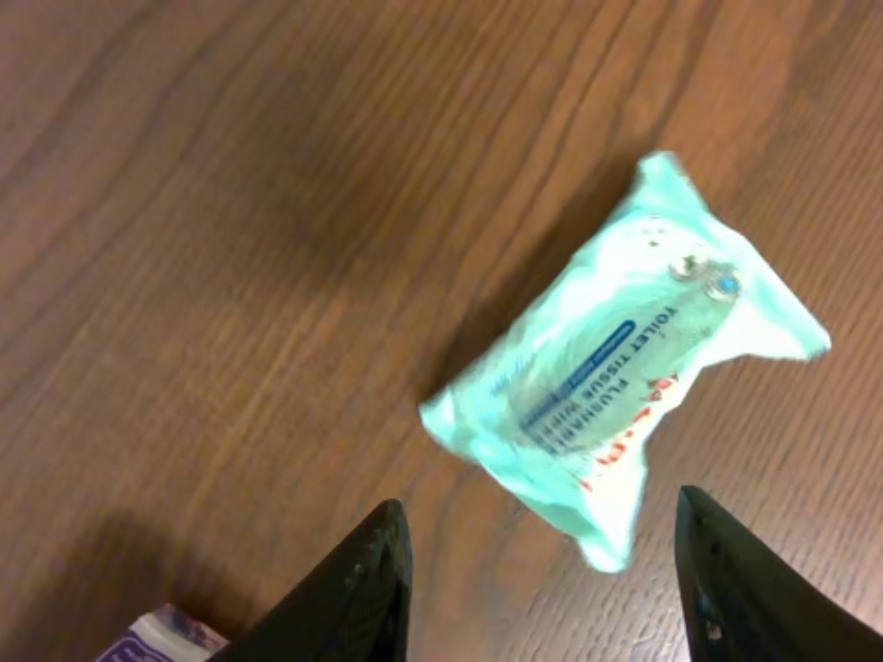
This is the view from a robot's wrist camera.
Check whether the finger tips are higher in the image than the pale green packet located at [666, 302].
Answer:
no
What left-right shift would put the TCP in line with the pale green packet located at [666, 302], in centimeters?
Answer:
right by 4.4
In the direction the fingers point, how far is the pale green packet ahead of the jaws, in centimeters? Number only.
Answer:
10.5
